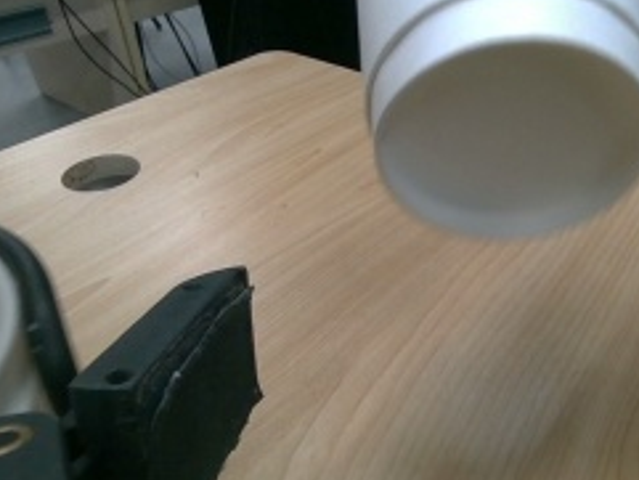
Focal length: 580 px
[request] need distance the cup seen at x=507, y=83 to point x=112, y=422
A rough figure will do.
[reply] 10 centimetres
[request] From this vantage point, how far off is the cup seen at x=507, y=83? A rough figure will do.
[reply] 12 centimetres
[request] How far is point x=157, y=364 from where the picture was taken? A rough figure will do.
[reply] 7 centimetres
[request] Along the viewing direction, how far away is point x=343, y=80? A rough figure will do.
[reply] 53 centimetres
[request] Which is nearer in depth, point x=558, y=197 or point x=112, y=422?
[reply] Point x=112, y=422
